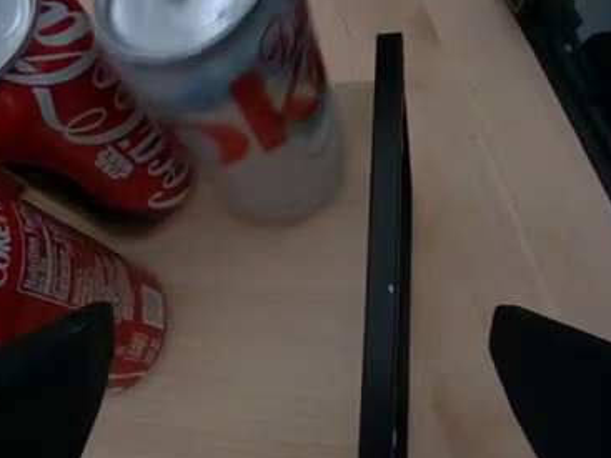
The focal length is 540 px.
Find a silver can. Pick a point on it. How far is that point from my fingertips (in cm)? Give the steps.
Where the fingertips would meet: pixel (308, 332), depth ~ 11.0 cm
Silver can: pixel (205, 27), depth ~ 14.8 cm
Forward = object depth - fingertip depth = 14.8 - 11.0 = 3.8 cm
Right of the fingertips ~ -2.5 cm
Down from the fingertips ~ -7.7 cm
Total distance = sqrt(forward**2 + right**2 + down**2) = sqrt(3.8**2 + (-2.5)**2 + (-7.7)**2) = 8.9 cm
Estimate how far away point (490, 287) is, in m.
0.356
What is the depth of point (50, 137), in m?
0.172
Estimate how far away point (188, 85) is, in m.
0.157
